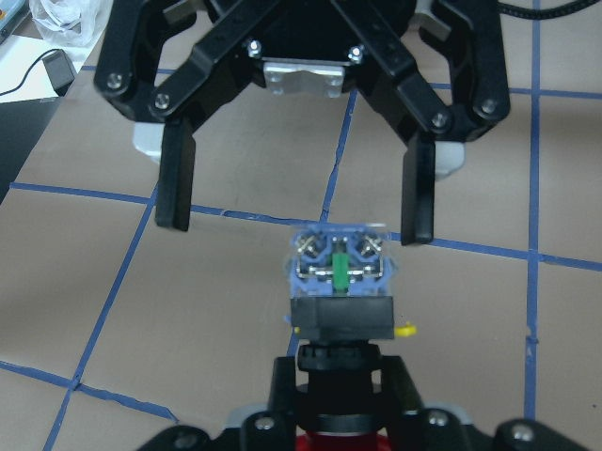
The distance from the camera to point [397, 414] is 12.7 cm.
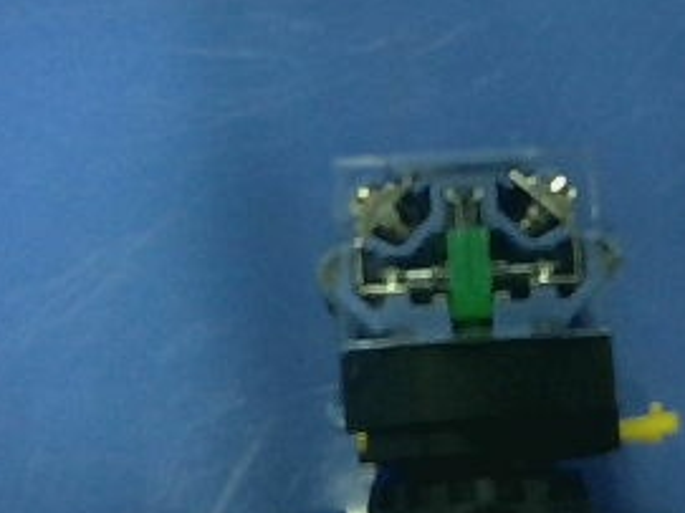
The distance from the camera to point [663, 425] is 15.0 cm.
